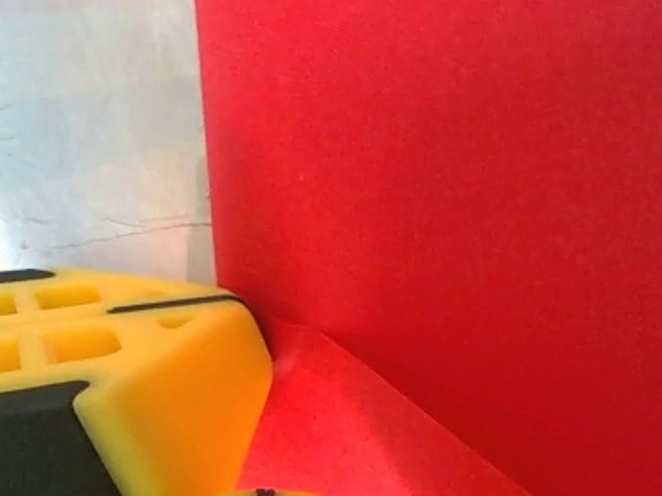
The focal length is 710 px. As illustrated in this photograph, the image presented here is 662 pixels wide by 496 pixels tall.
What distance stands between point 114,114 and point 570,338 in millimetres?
87

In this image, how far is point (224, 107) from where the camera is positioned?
4.29 inches

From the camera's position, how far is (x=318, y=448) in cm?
11.7

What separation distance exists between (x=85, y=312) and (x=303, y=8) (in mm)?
54

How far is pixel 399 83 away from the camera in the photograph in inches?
3.52

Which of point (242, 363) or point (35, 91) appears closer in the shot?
point (242, 363)

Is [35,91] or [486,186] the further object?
[35,91]

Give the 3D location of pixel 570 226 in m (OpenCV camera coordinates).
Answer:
(0.026, -0.002, 0.082)

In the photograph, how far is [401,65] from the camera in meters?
0.09

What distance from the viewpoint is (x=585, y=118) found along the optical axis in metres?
0.08

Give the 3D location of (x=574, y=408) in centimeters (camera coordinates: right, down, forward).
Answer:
(2.9, 1.9, 8.7)

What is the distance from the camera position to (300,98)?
9.9 centimetres

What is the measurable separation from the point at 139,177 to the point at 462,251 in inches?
2.56

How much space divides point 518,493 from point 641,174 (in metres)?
0.04

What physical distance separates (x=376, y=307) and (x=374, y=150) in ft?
0.07

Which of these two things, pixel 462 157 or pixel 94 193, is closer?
pixel 462 157

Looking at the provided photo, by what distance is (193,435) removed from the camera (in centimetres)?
9.5

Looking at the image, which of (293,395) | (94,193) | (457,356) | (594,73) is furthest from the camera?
(94,193)

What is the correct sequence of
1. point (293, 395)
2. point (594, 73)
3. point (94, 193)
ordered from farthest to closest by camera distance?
point (94, 193) → point (293, 395) → point (594, 73)

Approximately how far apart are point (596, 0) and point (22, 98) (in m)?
0.12

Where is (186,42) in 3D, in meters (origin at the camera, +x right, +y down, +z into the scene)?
(-0.023, -0.032, 0.110)

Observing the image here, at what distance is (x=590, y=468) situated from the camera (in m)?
0.09

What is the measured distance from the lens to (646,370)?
0.265 ft
